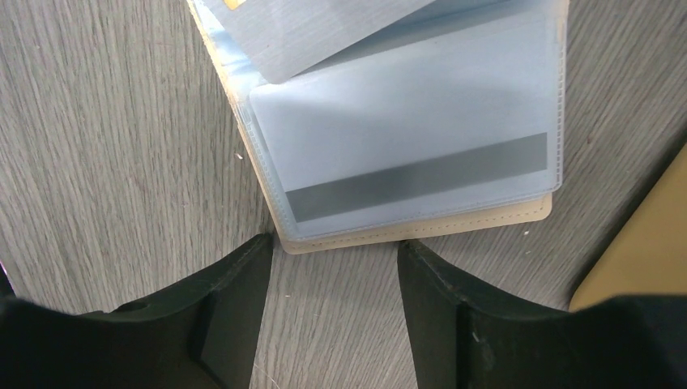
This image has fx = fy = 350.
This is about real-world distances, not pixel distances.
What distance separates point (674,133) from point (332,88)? roughly 4.7 inches
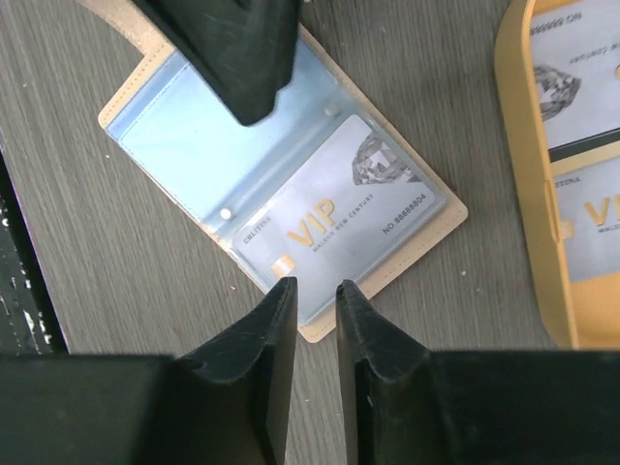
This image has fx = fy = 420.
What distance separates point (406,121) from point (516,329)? roughly 4.7 inches
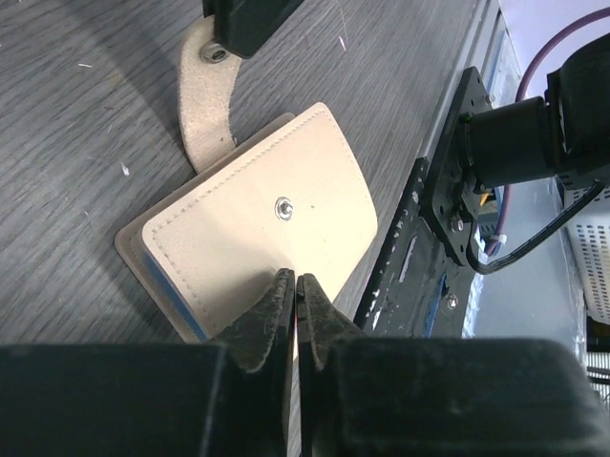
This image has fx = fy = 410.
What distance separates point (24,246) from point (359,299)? roughly 6.0 inches
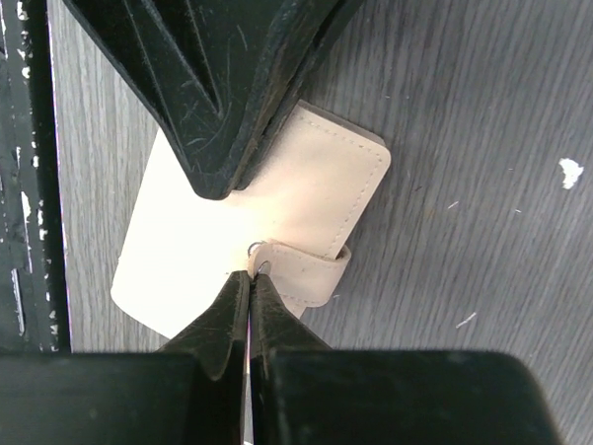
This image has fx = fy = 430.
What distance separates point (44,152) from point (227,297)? roughly 4.5 inches
